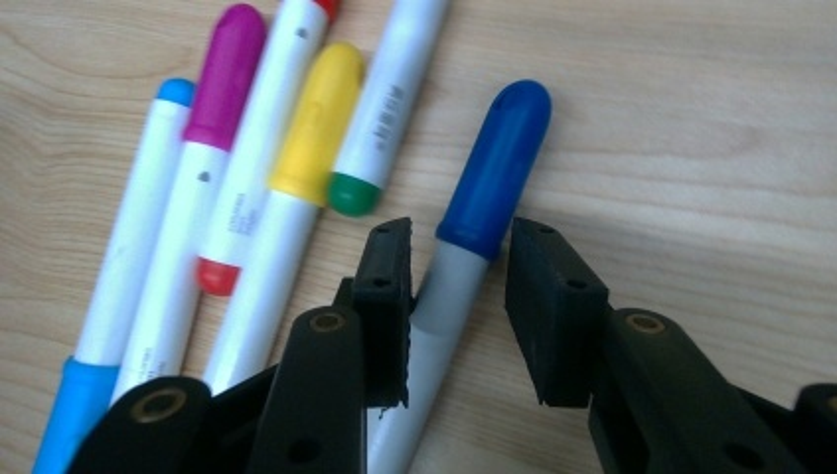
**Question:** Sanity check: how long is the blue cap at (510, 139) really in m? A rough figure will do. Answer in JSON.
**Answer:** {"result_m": 0.05}

